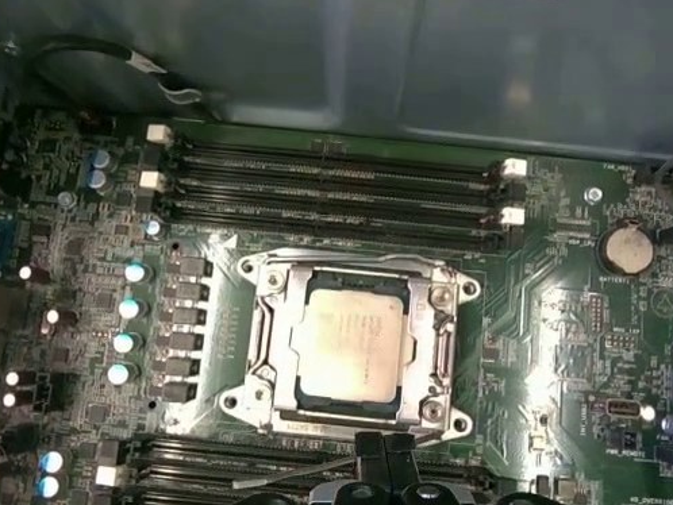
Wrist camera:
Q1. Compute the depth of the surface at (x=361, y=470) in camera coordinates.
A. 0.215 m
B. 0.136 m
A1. B. 0.136 m

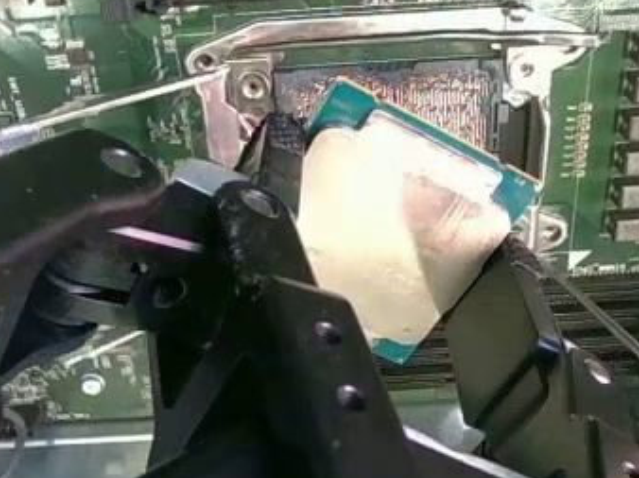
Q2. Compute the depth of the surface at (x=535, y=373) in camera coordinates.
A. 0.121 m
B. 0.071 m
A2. A. 0.121 m

